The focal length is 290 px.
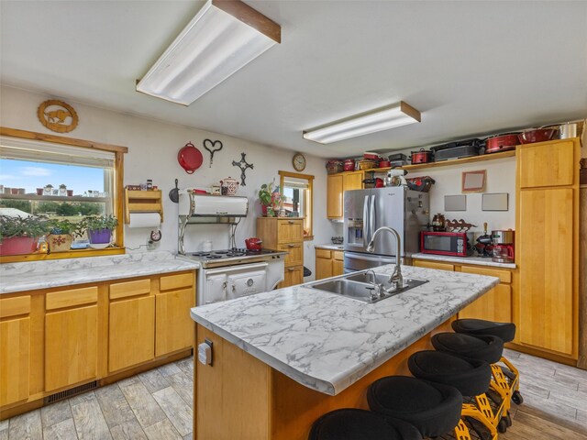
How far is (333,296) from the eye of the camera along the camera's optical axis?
1.74 metres

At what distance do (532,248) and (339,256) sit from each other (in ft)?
7.97

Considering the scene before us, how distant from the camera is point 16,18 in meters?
1.55

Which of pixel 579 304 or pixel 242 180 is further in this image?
pixel 242 180

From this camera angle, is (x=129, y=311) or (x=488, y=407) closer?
(x=488, y=407)

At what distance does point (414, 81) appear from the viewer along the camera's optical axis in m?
2.21

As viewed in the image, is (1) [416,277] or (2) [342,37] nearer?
(2) [342,37]

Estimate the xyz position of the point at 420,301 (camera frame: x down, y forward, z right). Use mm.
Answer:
(464, 1652, 726)

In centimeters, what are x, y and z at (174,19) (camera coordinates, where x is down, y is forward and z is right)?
(-107, 155, -64)

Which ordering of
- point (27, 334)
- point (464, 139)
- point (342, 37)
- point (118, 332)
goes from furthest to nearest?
point (464, 139), point (118, 332), point (27, 334), point (342, 37)

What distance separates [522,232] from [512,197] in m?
0.71

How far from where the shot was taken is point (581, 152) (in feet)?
10.1

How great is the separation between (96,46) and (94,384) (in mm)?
2501

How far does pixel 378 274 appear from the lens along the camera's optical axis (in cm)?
241

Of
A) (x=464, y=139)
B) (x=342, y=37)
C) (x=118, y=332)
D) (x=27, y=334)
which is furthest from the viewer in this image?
(x=464, y=139)

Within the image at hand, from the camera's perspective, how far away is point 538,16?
58.5 inches

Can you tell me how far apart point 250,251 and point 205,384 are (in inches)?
91.9

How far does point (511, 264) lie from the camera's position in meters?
3.05

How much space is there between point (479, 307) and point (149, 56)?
153 inches

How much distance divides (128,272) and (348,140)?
3.04 m

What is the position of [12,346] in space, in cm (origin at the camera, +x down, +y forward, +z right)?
(86, 196, -190)

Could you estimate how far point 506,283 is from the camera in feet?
10.1

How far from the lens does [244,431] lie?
1.16 m
